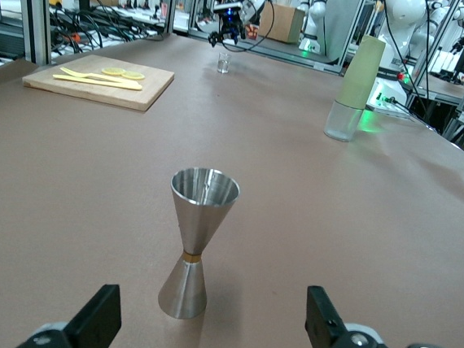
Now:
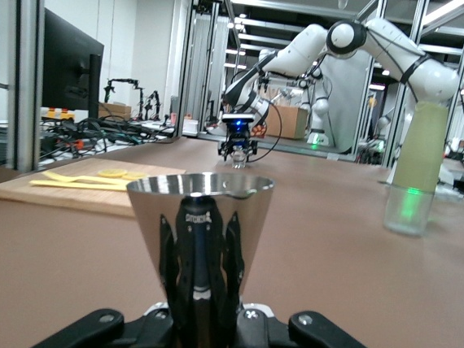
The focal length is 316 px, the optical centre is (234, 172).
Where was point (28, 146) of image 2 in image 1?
[42, 42]
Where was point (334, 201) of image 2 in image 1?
[295, 109]
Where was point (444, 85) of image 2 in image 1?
[410, 10]
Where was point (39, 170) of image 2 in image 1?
[52, 64]
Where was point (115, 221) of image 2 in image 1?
[121, 111]
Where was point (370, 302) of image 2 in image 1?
[284, 173]
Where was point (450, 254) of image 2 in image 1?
[361, 154]
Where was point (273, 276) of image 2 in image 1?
[227, 154]
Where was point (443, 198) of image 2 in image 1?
[392, 115]
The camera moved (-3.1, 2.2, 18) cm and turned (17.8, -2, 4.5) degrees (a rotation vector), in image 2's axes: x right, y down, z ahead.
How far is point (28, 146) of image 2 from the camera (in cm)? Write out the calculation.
Match in image 1: (42, 42)
Lens distortion: small
Corrected for the turn = (42, 42) rotated by (-17.8, 2, -4.5) degrees = (64, 161)
Shift in x = 64 - 28 = 36 px
Pixels from centre = 64 - 234 = -170 px
Depth = (focal length * move right - pixels from centre * move ahead) / shift = (316 * (-3.1) - (-170) * 18) / 36 = (-979.6 - (-3060)) / 36 = 2080.4 / 36 = 57.8 cm
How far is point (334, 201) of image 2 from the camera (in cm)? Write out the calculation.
Match in image 1: (295, 109)
Lens distortion: small
Corrected for the turn = (295, 109) rotated by (-17.8, 2, -4.5) degrees = (304, 203)
Shift in x = 304 - 334 = -30 px
Pixels from centre = 304 - 234 = 70 px
Depth = (focal length * move right - pixels from centre * move ahead) / shift = (316 * (-3.1) - 70 * 18) / (-30) = (-979.6 - 1260) / (-30) = -2239.6 / (-30) = 74.7 cm
